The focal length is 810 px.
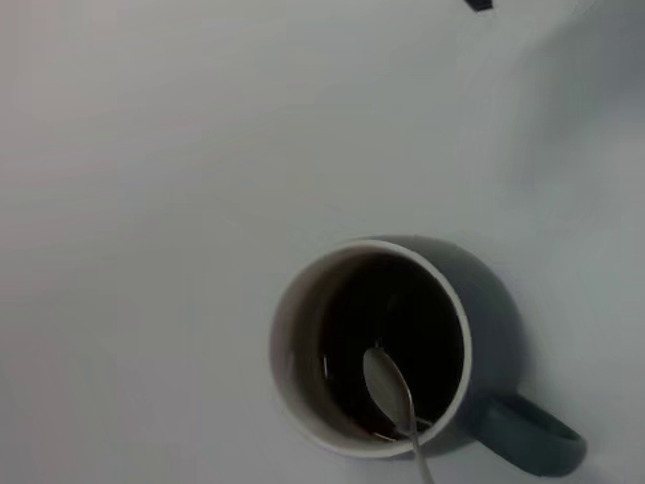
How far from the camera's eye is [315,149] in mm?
395

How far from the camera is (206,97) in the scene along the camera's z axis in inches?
16.63

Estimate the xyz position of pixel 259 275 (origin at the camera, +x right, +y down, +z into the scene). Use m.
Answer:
(-0.032, 0.017, 0.403)

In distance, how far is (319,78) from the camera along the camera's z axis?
399 millimetres

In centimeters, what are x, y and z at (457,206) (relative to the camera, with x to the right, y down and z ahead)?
(6.0, -1.6, 36.5)

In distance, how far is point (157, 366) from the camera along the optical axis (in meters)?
0.420

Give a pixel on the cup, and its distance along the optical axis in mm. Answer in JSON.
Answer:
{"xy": [502, 332], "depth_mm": 328}

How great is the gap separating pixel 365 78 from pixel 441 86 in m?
0.037

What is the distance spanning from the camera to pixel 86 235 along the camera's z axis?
0.445 meters

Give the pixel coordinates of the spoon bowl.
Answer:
[388, 386]

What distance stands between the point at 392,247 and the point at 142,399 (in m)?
0.195

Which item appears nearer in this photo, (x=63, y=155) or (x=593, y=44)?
(x=593, y=44)

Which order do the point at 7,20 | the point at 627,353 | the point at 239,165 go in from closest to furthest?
the point at 627,353 < the point at 239,165 < the point at 7,20

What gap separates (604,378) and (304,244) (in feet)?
0.478

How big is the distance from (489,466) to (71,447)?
226 millimetres

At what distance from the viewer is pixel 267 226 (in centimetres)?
40.2

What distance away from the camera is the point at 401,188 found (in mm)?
376

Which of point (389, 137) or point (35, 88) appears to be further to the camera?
point (35, 88)

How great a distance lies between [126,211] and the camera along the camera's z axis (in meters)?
0.436
